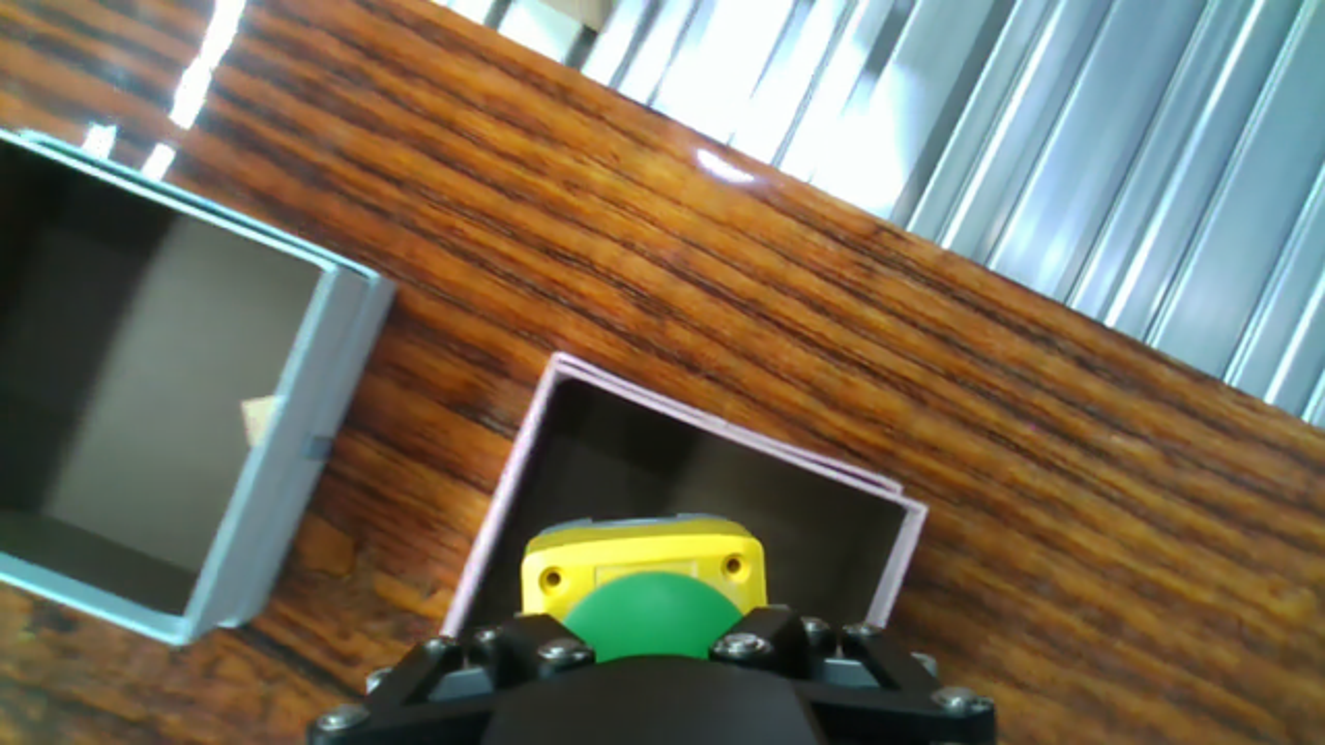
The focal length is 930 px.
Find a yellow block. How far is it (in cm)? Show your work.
Position in the image: (707, 549)
Edge pixels: (523, 572), (763, 564)
Apparent size = √((763 - 523)² + (572 - 564)²) = 240 px
Physical size ≈ 4.6 cm
Distance from the camera = focal length · physical size / apparent size = 930 · 4.6 / 240 = 17.8 cm
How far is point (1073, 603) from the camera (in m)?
0.404
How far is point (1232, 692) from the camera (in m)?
0.403
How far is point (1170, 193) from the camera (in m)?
0.413
